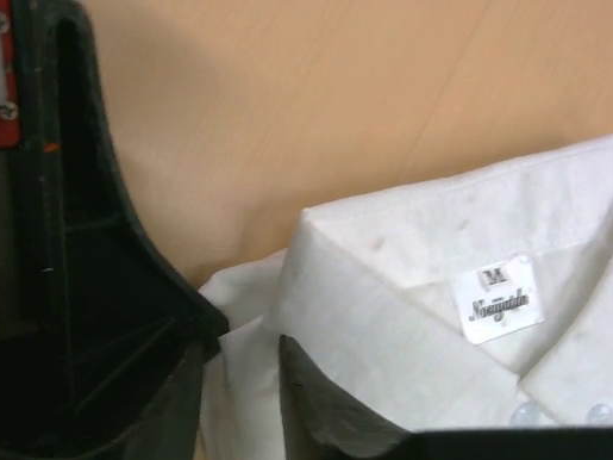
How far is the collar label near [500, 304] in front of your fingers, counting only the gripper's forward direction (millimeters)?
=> 19 mm.
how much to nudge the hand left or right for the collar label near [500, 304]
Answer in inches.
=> 3.6 in right.
